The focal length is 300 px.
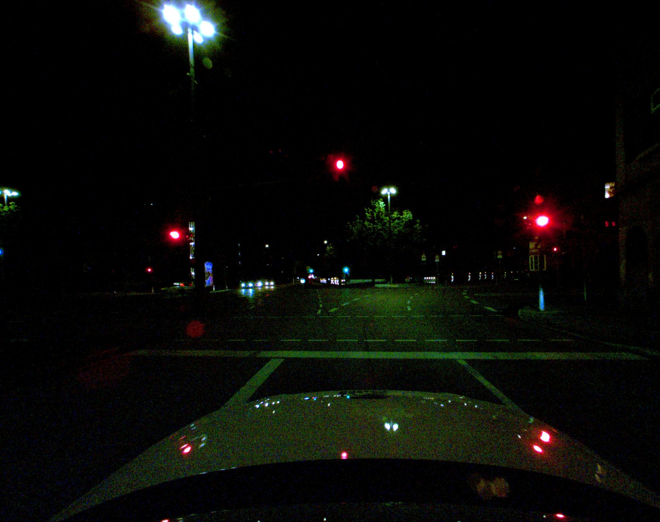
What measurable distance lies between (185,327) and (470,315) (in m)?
9.64

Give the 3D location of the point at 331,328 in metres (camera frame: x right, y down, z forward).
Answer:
(0.04, 1.96, 8.92)

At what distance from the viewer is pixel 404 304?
48.9ft

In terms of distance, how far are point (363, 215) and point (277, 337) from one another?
3804 cm

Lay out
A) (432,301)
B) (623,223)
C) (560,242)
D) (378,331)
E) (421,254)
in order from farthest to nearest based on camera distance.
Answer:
(421,254)
(560,242)
(432,301)
(623,223)
(378,331)

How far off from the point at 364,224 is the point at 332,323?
31558 mm

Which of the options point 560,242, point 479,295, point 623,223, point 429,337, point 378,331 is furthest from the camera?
point 560,242

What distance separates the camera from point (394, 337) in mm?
7351

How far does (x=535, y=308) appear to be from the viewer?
10.7 meters

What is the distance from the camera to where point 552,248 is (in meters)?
27.2

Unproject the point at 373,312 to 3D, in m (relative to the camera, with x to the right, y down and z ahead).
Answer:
(1.81, 2.09, 12.27)

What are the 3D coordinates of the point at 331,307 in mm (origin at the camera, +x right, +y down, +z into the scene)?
(82, 2275, 14994)

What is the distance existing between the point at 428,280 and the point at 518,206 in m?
35.7

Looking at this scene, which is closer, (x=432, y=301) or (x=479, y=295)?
(x=432, y=301)

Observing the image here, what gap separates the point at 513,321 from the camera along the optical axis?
28.7 feet

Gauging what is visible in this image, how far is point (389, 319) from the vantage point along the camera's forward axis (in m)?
10.2

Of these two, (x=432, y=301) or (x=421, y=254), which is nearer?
(x=432, y=301)

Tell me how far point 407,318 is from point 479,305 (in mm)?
4932

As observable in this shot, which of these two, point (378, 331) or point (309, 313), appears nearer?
point (378, 331)

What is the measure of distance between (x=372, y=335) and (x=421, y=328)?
1.70m

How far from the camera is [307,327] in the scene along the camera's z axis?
30.5 feet

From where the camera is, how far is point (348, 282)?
50.2m

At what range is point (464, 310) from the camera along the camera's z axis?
1180 cm
